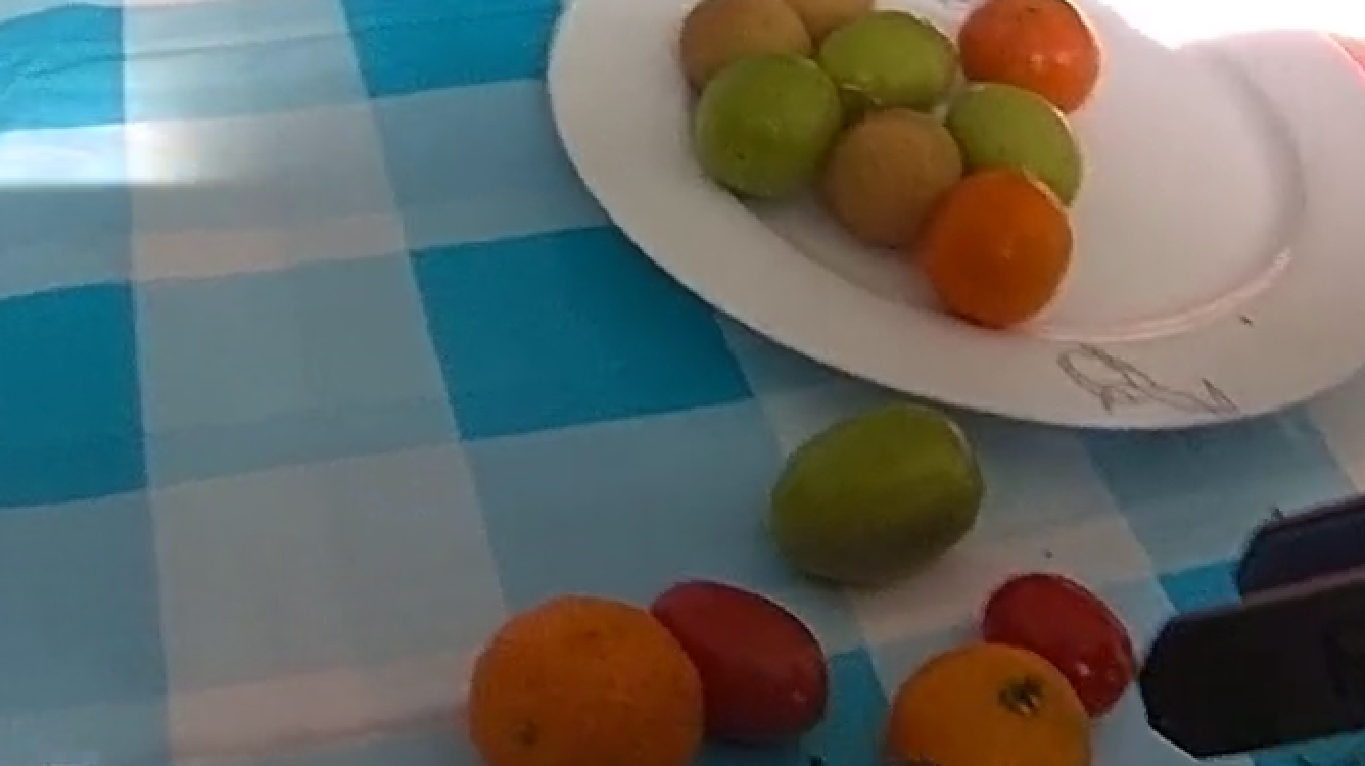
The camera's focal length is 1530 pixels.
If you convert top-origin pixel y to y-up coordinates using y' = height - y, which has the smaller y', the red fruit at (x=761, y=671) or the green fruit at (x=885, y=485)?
the red fruit
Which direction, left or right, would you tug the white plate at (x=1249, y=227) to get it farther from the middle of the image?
right
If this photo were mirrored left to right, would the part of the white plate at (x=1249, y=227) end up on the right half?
no
